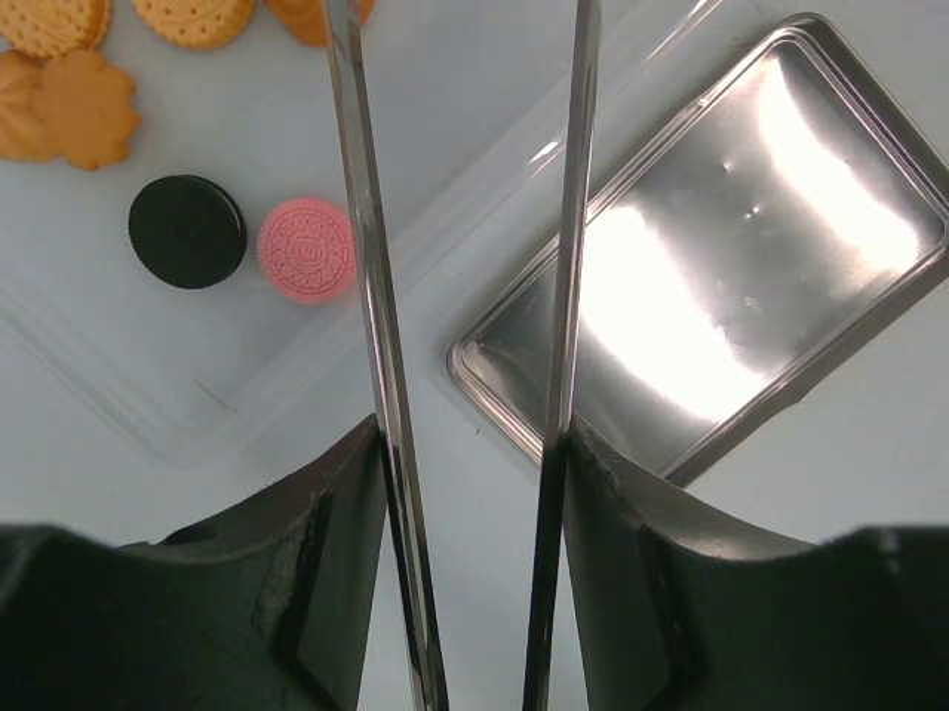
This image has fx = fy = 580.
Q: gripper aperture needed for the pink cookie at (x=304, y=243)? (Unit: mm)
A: 42 millimetres
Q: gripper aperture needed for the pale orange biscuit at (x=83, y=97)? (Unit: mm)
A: 36 millimetres
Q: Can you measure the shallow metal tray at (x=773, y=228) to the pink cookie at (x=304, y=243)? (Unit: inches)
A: 7.6 inches
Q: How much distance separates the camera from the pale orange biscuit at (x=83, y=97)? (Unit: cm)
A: 22.1 centimetres
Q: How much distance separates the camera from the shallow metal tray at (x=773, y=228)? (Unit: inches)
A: 9.2 inches
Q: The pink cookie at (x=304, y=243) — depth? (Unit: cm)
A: 24.0 centimetres
